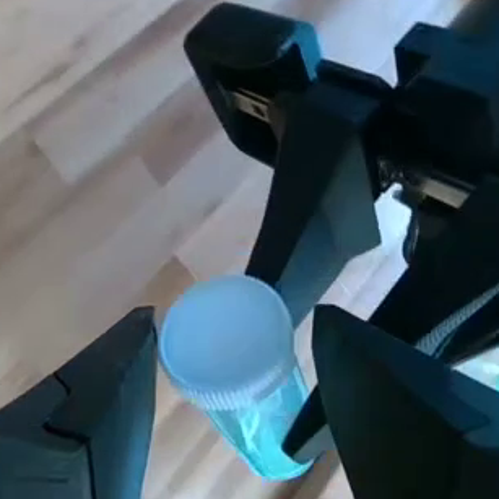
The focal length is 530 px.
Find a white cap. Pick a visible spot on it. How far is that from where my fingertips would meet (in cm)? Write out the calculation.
Where the fingertips would meet: pixel (245, 325), depth ~ 10.9 cm
White cap: pixel (225, 338), depth ~ 11.5 cm
Forward = object depth - fingertip depth = 11.5 - 10.9 = 0.6 cm
Right of the fingertips ~ -0.4 cm
Down from the fingertips ~ 0.4 cm
Distance = sqrt(forward**2 + right**2 + down**2) = sqrt(0.6**2 + (-0.4)**2 + 0.4**2) = 0.8 cm
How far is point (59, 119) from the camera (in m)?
0.31
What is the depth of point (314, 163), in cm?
16.0
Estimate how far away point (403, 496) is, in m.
0.07
